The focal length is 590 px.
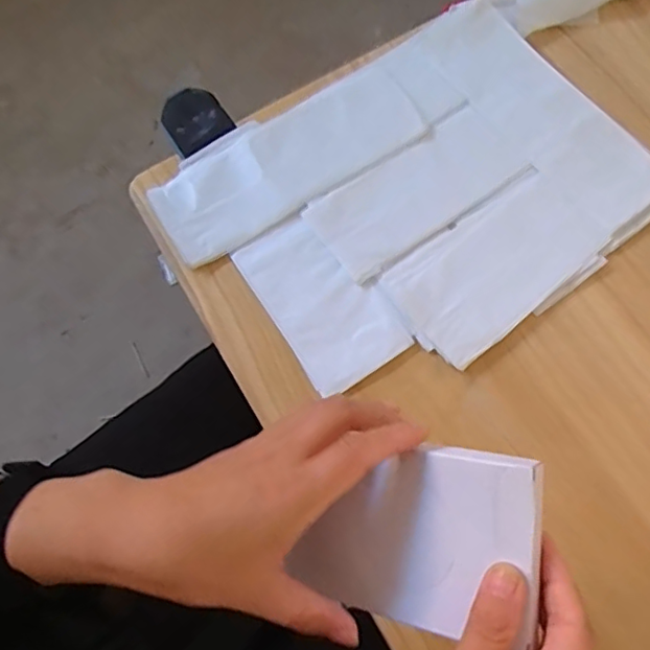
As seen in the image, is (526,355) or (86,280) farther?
(86,280)

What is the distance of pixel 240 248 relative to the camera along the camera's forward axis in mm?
520

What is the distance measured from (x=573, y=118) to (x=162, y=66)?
0.962m

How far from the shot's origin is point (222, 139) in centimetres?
55.0

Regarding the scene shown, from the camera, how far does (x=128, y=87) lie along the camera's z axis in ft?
3.998

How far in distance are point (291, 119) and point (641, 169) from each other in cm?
31.4

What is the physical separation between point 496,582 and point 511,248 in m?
0.310

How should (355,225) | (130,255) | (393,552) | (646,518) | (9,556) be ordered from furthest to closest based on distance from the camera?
(130,255), (355,225), (646,518), (393,552), (9,556)

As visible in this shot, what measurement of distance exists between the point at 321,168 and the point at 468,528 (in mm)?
350

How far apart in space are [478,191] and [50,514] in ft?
1.367

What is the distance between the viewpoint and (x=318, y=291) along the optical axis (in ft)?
1.661

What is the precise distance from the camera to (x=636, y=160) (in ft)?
1.721

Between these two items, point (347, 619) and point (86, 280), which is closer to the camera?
point (347, 619)

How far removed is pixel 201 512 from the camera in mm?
260

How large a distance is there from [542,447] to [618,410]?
0.069 meters

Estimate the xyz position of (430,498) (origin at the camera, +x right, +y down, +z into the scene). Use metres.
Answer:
(0.052, 0.086, 0.293)

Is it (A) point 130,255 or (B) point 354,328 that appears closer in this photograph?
(B) point 354,328

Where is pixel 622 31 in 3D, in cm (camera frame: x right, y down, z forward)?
(29.2, -28.8, 58.5)

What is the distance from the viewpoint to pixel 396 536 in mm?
302

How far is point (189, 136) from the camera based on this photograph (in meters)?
0.576

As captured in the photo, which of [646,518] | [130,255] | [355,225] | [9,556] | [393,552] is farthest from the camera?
[130,255]

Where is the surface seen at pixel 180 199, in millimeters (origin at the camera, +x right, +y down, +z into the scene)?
(-130, -113, 532)

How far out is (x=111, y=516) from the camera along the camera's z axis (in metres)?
0.269
